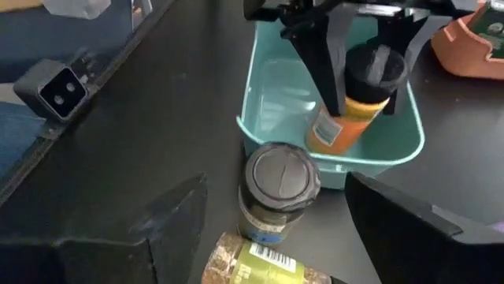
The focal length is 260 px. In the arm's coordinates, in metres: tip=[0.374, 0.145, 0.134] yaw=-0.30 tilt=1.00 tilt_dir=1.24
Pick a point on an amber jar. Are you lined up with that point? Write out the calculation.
Amber jar: pixel (252, 264)
Going straight down, the gripper lands at: (267, 216)
Error right in the picture: about -0.005 m
Error up in the picture: about -0.013 m
Picture right, in the arm's axes = (cos(yaw), sin(yaw)) = (cos(-0.30), sin(-0.30)) = (0.955, -0.296)
Picture up, in the arm's axes = (-sin(yaw), cos(yaw)) = (0.296, 0.955)
Move = error right * picture right + error up * picture up = -0.005 * (0.955, -0.296) + (-0.013) * (0.296, 0.955) = (-0.009, -0.011) m
New position = tip + move = (0.374, 0.145) + (-0.009, -0.011) = (0.365, 0.134) m
Length of the move = sqrt((-0.009)^2 + (-0.011)^2) = 0.014 m
Lined up (within 0.02 m)? 0.014 < 0.02, so yes
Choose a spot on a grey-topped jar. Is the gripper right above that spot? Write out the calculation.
Grey-topped jar: pixel (279, 185)
Going straight down, the gripper lands at: (267, 216)
Error right in the picture: about 0.006 m
Error up in the picture: about 0.013 m
Picture right, in the arm's axes = (cos(yaw), sin(yaw)) = (cos(-0.30), sin(-0.30)) = (0.955, -0.296)
Picture up, in the arm's axes = (-sin(yaw), cos(yaw)) = (0.296, 0.955)
Move = error right * picture right + error up * picture up = 0.006 * (0.955, -0.296) + 0.013 * (0.296, 0.955) = (0.010, 0.011) m
New position = tip + move = (0.374, 0.145) + (0.010, 0.011) = (0.384, 0.156) m
Length of the move = sqrt(0.010^2 + 0.011^2) = 0.015 m
Lined up (within 0.02 m)? 0.015 < 0.02, so yes
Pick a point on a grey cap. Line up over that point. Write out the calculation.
Grey cap: pixel (368, 77)
Going straight down, the gripper lands at: (267, 216)
Error right in the picture: about 0.074 m
Error up in the picture: about 0.094 m
Picture right, in the arm's axes = (cos(yaw), sin(yaw)) = (cos(-0.30), sin(-0.30)) = (0.955, -0.296)
Picture up, in the arm's axes = (-sin(yaw), cos(yaw)) = (0.296, 0.955)
Move = error right * picture right + error up * picture up = 0.074 * (0.955, -0.296) + 0.094 * (0.296, 0.955) = (0.098, 0.068) m
New position = tip + move = (0.374, 0.145) + (0.098, 0.068) = (0.472, 0.213) m
Length of the move = sqrt(0.098^2 + 0.068^2) = 0.119 m
Lined up before the move (within 0.02 m)? 0.119 >= 0.02, so no
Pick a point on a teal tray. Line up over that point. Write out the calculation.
Teal tray: pixel (272, 87)
Going straight down, the gripper lands at: (267, 216)
Error right in the picture: about 0.022 m
Error up in the picture: about 0.194 m
Picture right, in the arm's axes = (cos(yaw), sin(yaw)) = (cos(-0.30), sin(-0.30)) = (0.955, -0.296)
Picture up, in the arm's axes = (-sin(yaw), cos(yaw)) = (0.296, 0.955)
Move = error right * picture right + error up * picture up = 0.022 * (0.955, -0.296) + 0.194 * (0.296, 0.955) = (0.078, 0.179) m
New position = tip + move = (0.374, 0.145) + (0.078, 0.179) = (0.452, 0.324) m
Length of the move = sqrt(0.078^2 + 0.179^2) = 0.195 m
Lined up before the move (within 0.02 m)? 0.195 >= 0.02, so no
